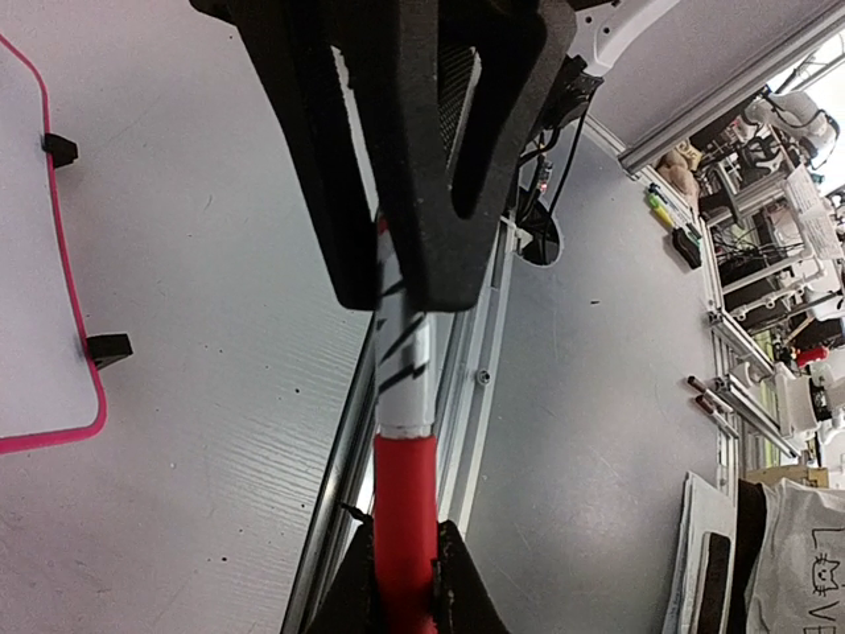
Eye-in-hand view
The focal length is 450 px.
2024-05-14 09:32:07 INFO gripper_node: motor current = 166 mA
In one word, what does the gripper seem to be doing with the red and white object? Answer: Holding
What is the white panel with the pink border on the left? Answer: A small whiteboard
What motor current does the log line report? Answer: 166 mA
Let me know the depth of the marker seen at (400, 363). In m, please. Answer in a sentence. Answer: The estimated depth of the marker seen at (400, 363) from the camera is 0.069 m.
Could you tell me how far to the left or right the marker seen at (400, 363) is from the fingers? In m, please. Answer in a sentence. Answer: The left-right offset of the marker seen at (400, 363) with respect to the end effector is 0.002 m to the left.
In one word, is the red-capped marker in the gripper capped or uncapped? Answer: Capped
